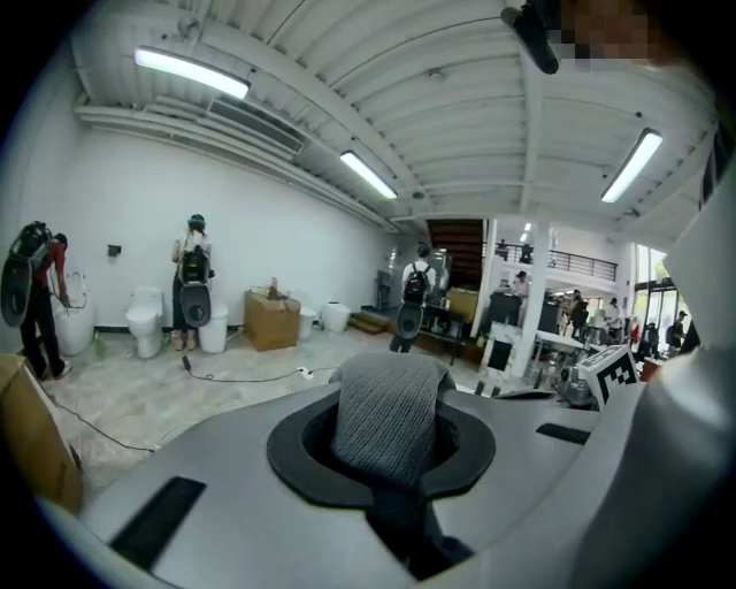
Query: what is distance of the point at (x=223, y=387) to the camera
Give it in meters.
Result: 1.111 meters.
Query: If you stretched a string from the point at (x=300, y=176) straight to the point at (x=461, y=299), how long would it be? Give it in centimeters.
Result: 337.3 centimeters.
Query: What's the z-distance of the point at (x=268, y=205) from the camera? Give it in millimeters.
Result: 2274 millimeters.
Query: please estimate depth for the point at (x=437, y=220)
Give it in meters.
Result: 3.605 meters.
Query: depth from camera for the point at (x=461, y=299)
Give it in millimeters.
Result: 2971 millimeters.
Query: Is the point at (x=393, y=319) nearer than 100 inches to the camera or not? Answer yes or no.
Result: No.
